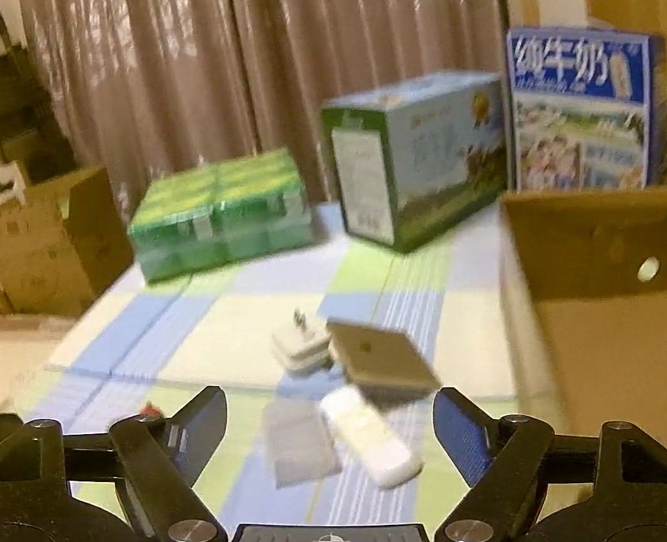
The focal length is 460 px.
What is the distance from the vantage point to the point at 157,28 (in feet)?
4.946

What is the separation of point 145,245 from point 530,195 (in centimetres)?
51.2

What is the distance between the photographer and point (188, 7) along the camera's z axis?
1444mm

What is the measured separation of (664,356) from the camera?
0.372 meters

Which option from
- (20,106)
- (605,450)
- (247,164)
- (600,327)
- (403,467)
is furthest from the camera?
(20,106)

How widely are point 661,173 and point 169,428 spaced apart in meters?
0.693

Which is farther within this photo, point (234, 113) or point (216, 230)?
point (234, 113)

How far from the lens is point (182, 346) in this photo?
1.754 feet

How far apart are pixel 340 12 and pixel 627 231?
1.300 metres

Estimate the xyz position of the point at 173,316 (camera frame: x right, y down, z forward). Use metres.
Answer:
(-0.210, 0.059, 0.597)

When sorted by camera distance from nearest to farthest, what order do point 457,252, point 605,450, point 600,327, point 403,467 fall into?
point 605,450, point 403,467, point 600,327, point 457,252

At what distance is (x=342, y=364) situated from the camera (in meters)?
0.396

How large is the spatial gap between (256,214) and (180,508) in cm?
61.3

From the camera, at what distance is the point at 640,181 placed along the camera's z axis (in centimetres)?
52.8

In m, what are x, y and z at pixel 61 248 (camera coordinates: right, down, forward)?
(-0.758, -0.068, 1.165)

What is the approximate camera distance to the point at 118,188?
6.065 ft

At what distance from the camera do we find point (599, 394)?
0.359 m

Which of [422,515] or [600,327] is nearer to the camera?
[422,515]

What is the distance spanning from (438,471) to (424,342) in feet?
0.529

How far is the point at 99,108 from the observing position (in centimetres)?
169.6

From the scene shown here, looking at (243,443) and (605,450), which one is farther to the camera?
(243,443)

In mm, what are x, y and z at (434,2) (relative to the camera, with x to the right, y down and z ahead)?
(318, -844, 1293)

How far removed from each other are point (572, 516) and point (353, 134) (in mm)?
582
